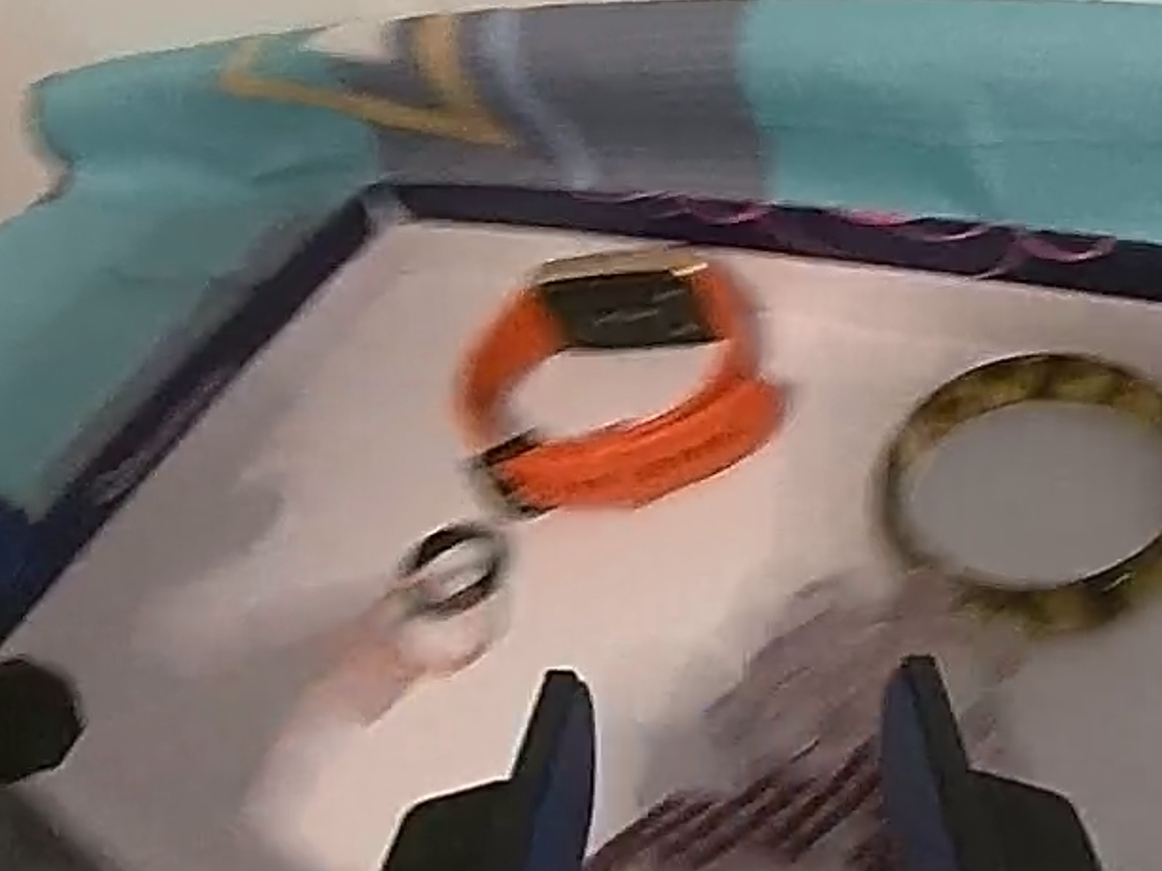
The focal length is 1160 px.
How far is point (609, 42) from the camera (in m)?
0.326
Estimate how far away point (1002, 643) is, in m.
0.182
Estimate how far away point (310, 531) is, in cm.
25.7
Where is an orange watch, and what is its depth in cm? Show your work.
Location: (603, 299)
Edges: (463, 427), (758, 331)
Size in the image = √((758 - 463)² + (427 - 331)²) = 310 px
Physical size ≈ 6.8 cm
Distance from the camera = focal length × physical size / size in the image = 1160 × 6.8 / 310 = 25.4 cm
